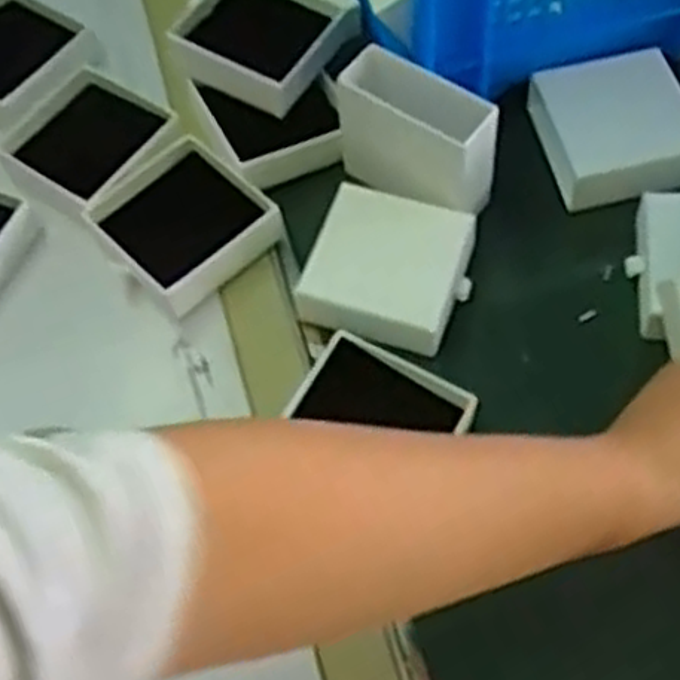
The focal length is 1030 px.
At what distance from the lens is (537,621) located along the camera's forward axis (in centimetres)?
56.1

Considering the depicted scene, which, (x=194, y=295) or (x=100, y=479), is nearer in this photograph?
(x=100, y=479)

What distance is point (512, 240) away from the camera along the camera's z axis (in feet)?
2.191

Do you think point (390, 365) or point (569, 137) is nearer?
point (390, 365)

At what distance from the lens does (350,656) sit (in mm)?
528

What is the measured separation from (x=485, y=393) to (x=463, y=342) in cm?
3.4

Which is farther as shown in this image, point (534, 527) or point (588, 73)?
point (588, 73)

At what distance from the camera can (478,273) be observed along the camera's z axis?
2.129 feet

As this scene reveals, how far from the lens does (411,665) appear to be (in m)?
0.533

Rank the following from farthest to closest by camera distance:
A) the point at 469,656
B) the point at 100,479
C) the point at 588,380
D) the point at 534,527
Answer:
the point at 588,380 > the point at 469,656 > the point at 534,527 > the point at 100,479

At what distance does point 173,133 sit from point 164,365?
0.545 feet

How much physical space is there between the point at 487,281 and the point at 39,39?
391 millimetres

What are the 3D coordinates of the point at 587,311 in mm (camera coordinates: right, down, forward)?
(155, -18, 636)

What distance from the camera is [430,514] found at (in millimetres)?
403

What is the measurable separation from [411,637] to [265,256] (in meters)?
0.255

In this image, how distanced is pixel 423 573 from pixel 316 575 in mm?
45

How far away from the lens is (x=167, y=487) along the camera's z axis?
1.105 feet

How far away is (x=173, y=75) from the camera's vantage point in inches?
27.87

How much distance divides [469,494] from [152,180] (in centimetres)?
37.4

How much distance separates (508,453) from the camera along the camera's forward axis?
0.413 m

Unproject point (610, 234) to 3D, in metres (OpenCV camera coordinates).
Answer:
(0.178, -0.069, 0.663)

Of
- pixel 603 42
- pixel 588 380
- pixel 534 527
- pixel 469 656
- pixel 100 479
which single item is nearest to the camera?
pixel 100 479

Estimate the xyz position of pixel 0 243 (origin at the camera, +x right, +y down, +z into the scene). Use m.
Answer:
(-0.220, -0.064, 0.682)
